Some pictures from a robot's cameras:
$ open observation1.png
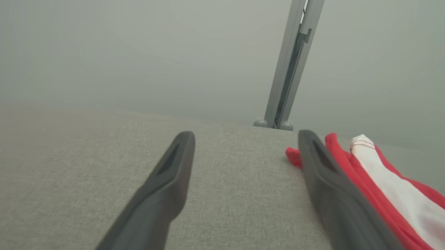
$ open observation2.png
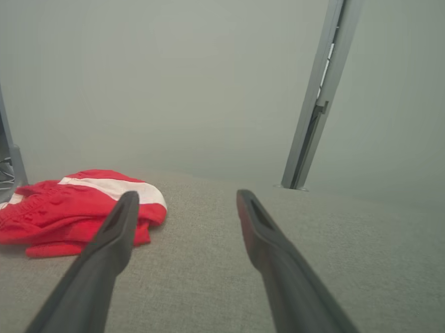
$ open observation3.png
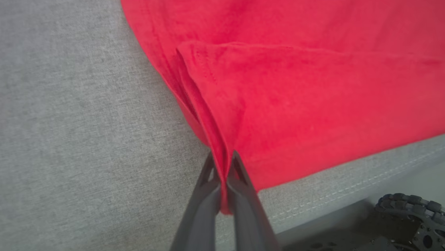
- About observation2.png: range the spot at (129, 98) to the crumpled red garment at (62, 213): 53.4cm
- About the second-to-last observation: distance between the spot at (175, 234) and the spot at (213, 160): 47.9cm
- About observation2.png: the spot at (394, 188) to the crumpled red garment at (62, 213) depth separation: 51.9cm
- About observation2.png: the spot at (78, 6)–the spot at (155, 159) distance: 48.0cm
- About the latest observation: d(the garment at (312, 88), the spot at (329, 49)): 3.9cm
